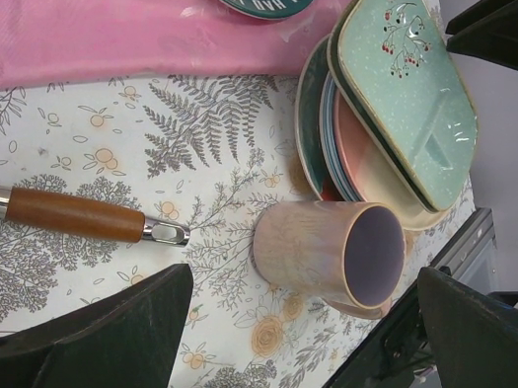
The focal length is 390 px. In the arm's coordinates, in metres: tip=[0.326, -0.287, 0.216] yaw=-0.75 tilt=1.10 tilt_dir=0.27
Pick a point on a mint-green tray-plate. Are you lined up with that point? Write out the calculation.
Mint-green tray-plate: at (397, 66)
Where the gripper would land if it went straight down: (120, 249)
Offset right in the image ≈ 0.212 m
Offset up in the image ≈ 0.166 m
Image right, in the arm's axes = (cos(yaw), sin(yaw)) = (cos(-0.75), sin(-0.75)) = (0.732, -0.682)
Image up, in the arm's axes = (-sin(yaw), cos(yaw)) = (0.682, 0.732)
Move = offset right × image right + offset up × image up = 0.212 × (0.732, -0.682) + 0.166 × (0.682, 0.732) = (0.268, -0.023) m
Goal = tip + move = (0.326, -0.287) + (0.268, -0.023) = (0.594, -0.310) m
Length of the move = √(0.268² + (-0.023)²) = 0.269 m
Lined up (within 0.02 m)? 0.269 ≥ 0.02, so no
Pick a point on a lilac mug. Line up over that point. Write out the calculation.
Lilac mug: at (337, 253)
Where the gripper would land if it went straight down: (120, 249)
Offset right in the image ≈ 0.113 m
Offset up in the image ≈ -0.003 m
Image right, in the arm's axes = (cos(yaw), sin(yaw)) = (cos(-0.75), sin(-0.75)) = (0.732, -0.682)
Image up, in the arm's axes = (-sin(yaw), cos(yaw)) = (0.682, 0.732)
Move = offset right × image right + offset up × image up = 0.113 × (0.732, -0.682) + (-0.003) × (0.682, 0.732) = (0.081, -0.079) m
Goal = tip + move = (0.326, -0.287) + (0.081, -0.079) = (0.407, -0.366) m
Length of the move = √(0.081² + (-0.079)²) = 0.113 m
Lined up already (within 0.02 m)? 0.113 ≥ 0.02, so no
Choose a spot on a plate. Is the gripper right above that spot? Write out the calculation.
Plate: at (375, 180)
Where the gripper would land if it went straight down: (120, 249)
Offset right in the image ≈ 0.214 m
Offset up in the image ≈ 0.062 m
Image right, in the arm's axes = (cos(yaw), sin(yaw)) = (cos(-0.75), sin(-0.75)) = (0.732, -0.682)
Image up, in the arm's axes = (-sin(yaw), cos(yaw)) = (0.682, 0.732)
Move = offset right × image right + offset up × image up = 0.214 × (0.732, -0.682) + 0.062 × (0.682, 0.732) = (0.199, -0.101) m
Goal = tip + move = (0.326, -0.287) + (0.199, -0.101) = (0.525, -0.388) m
Length of the move = √(0.199² + (-0.101)²) = 0.223 m
Lined up (within 0.02 m)? 0.223 ≥ 0.02, so no
